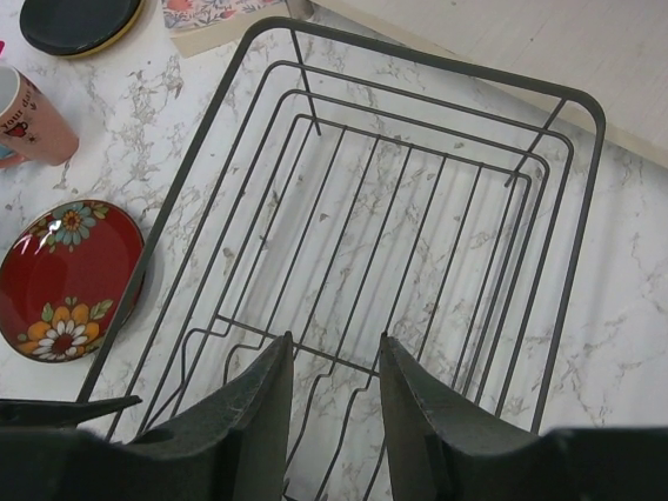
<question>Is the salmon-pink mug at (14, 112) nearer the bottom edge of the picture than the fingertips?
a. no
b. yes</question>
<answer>a</answer>
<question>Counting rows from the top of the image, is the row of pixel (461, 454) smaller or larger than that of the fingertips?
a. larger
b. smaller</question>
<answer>a</answer>
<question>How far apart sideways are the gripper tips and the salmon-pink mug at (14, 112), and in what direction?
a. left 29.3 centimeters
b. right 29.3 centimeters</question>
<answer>a</answer>
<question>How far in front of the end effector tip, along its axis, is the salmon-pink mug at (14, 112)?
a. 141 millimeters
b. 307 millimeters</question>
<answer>b</answer>
